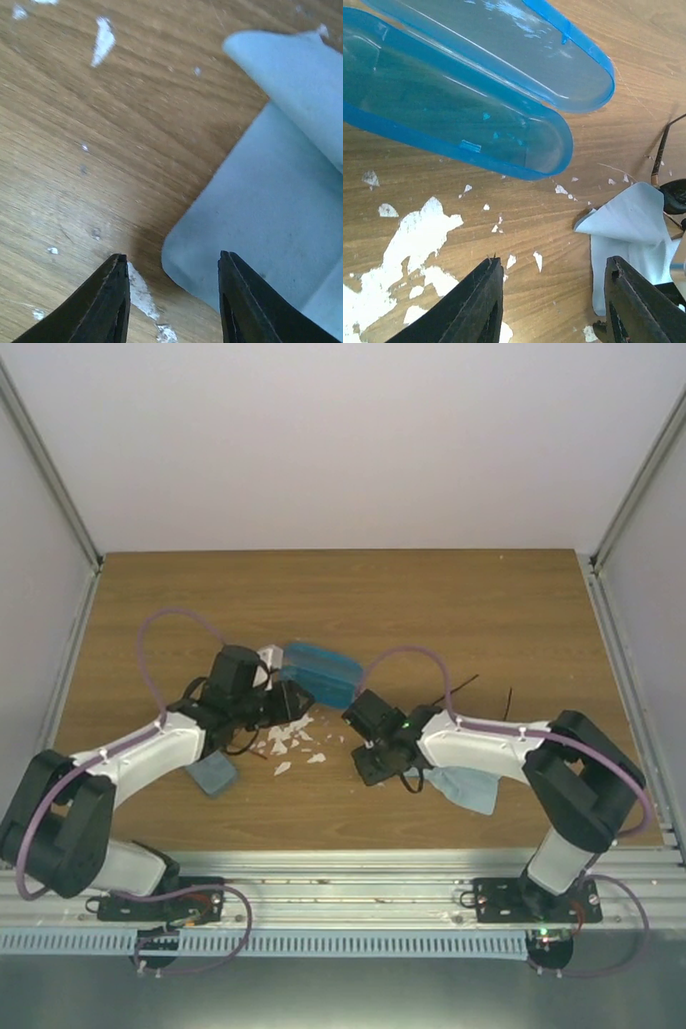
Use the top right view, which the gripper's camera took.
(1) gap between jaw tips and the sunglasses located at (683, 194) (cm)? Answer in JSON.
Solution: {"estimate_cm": 24.5}
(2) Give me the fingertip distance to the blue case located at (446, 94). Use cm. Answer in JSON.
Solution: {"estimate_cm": 13.8}
